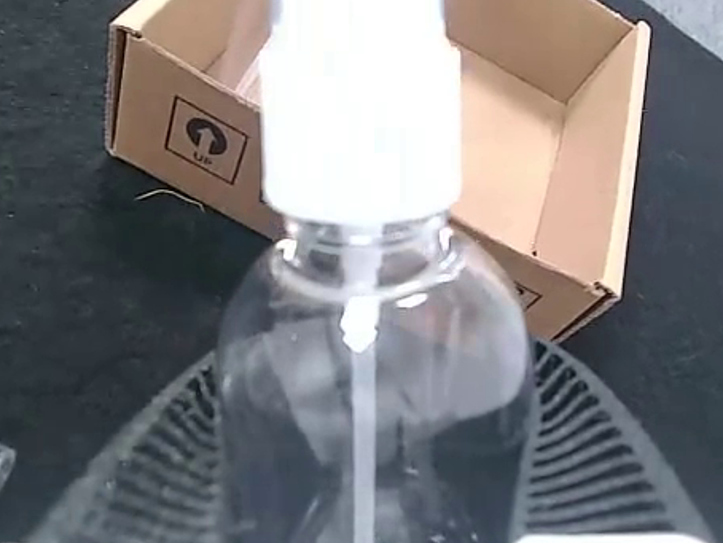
Camera-wise, the spot at [682, 77] or the spot at [34, 473], which is closer?
the spot at [34, 473]

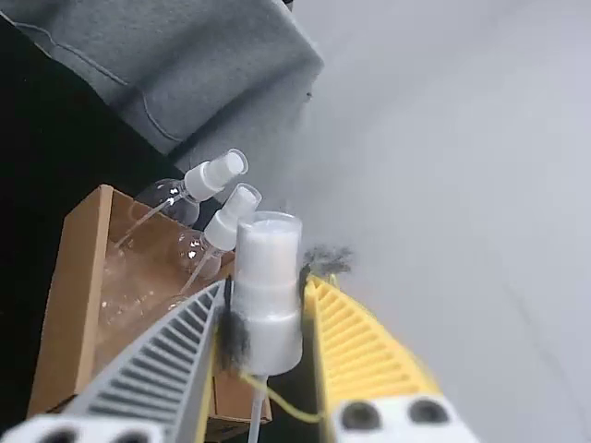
Camera-wise, the spot at [268, 365] or the spot at [560, 422], which is closer?
the spot at [268, 365]

